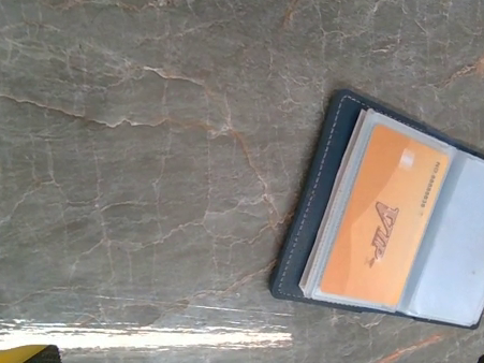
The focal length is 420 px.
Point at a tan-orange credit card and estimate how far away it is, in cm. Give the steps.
Pixel: (400, 176)
Endpoints: (357, 299), (413, 139)
Size in the image = sqrt((413 - 357)**2 + (299 - 139)**2) = 170 px
Physical size ~ 8.6 cm
Depth = focal length * physical size / size in the image = 420 * 8.6 / 170 = 21.2 cm
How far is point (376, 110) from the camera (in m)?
0.204
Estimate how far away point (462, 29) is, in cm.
22.0
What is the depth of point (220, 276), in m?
0.196
